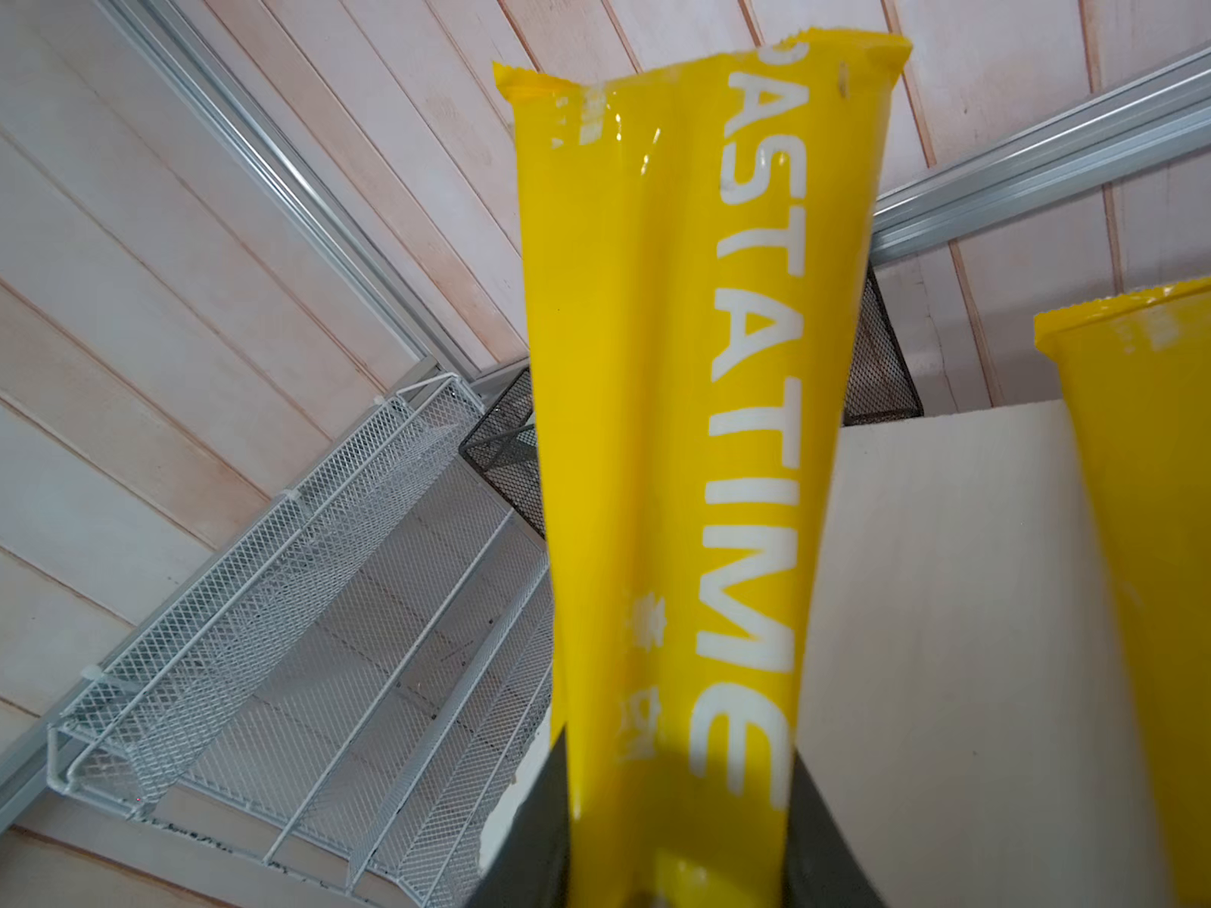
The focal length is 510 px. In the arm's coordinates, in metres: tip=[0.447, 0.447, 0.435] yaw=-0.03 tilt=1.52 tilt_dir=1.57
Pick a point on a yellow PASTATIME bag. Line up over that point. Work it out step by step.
Yellow PASTATIME bag: pixel (696, 175)
Going straight down, the gripper lands at: (802, 876)
Offset right in the image: about 0.052 m (measured parallel to the ground, though from here the point appears left of the landing spot)
Offset up in the image: about 0.028 m
Image right, in the arm's axes = (cos(yaw), sin(yaw)) = (cos(-0.03), sin(-0.03)) = (1.000, -0.030)
Image up, in the arm's axes = (-sin(yaw), cos(yaw)) = (0.030, 1.000)
Move = offset right * image right + offset up * image up = 0.052 * (1.000, -0.030) + 0.028 * (0.030, 1.000) = (0.053, 0.026) m
Goal = tip + move = (0.447, 0.447) + (0.053, 0.026) = (0.500, 0.473) m
Distance to move = sqrt(0.053^2 + 0.026^2) = 0.059 m
Lined up to begin with (within 0.02 m)? 0.059 >= 0.02, so no
